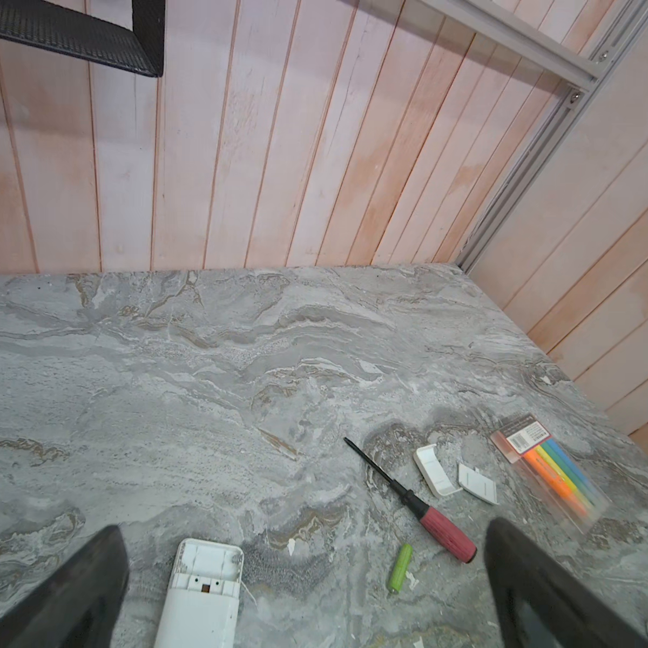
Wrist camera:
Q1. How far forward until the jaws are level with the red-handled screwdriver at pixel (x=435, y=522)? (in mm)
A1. 185

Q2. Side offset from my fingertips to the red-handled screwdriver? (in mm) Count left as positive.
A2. -136

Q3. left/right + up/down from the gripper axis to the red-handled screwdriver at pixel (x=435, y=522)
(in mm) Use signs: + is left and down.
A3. -136, 236

